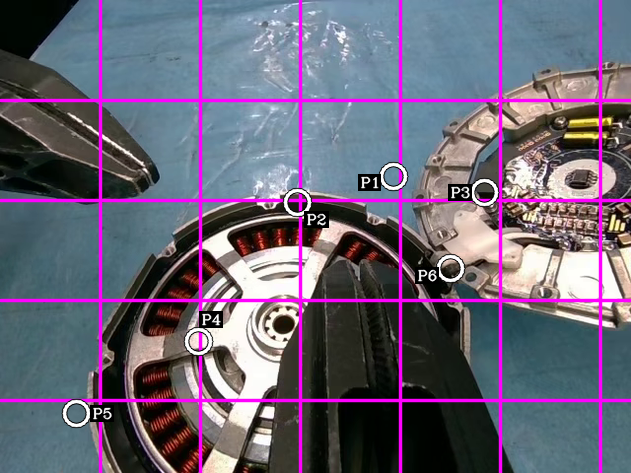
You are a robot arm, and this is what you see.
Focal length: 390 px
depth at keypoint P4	0.104 meters
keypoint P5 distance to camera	0.119 meters
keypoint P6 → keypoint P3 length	0.027 meters
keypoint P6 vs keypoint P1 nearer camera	keypoint P6
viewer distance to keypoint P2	0.130 meters
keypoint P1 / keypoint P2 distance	0.059 meters
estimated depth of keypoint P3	0.118 meters
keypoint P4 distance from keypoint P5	0.052 meters
